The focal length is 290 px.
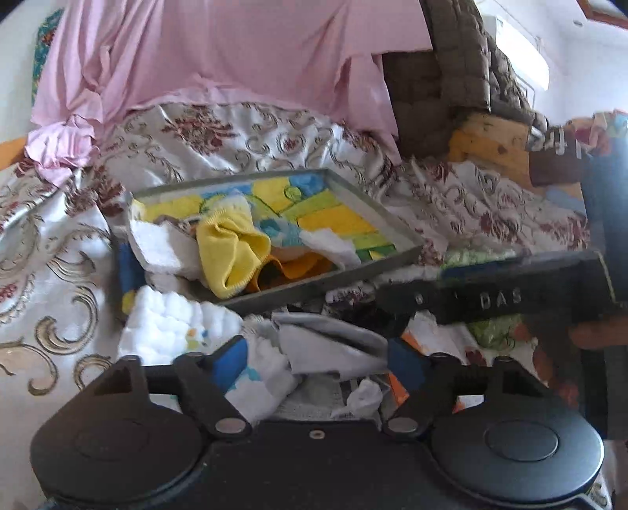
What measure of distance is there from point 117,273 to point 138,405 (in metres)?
0.234

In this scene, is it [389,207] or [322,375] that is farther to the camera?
[389,207]

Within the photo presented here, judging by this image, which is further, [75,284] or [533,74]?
[533,74]

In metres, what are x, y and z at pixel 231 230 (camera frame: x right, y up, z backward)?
(-0.076, 0.035, -0.251)

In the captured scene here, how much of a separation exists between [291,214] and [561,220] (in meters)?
0.499

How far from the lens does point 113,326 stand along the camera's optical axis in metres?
0.187

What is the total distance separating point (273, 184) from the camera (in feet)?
1.558

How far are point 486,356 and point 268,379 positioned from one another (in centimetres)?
22.2

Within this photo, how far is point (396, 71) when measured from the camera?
0.677 m

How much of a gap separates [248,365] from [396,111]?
79.1 centimetres

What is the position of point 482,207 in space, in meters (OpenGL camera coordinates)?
(0.304, 0.118, -0.475)

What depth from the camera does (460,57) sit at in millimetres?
558

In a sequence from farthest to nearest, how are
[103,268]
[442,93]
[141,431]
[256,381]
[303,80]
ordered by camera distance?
1. [303,80]
2. [442,93]
3. [103,268]
4. [256,381]
5. [141,431]

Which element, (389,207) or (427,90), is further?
(427,90)

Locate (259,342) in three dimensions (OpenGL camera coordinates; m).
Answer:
(-0.040, -0.049, -0.194)

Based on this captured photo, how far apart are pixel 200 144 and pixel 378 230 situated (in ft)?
1.228

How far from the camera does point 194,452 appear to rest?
48 millimetres

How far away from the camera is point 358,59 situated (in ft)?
2.140

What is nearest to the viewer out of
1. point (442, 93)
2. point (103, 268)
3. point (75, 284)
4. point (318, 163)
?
point (75, 284)

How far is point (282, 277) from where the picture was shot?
11.24 inches

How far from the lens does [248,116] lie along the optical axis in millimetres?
575

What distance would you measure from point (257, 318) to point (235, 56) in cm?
88.3

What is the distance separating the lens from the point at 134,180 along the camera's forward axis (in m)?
0.381
